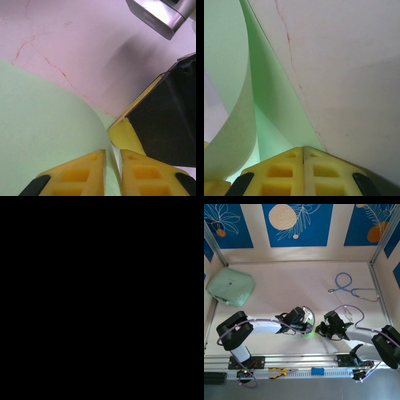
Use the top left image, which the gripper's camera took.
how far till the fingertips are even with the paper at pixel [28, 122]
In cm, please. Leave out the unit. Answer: 2
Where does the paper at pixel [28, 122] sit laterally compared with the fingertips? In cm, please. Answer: 6 left
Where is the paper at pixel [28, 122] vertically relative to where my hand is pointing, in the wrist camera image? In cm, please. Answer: 1 up
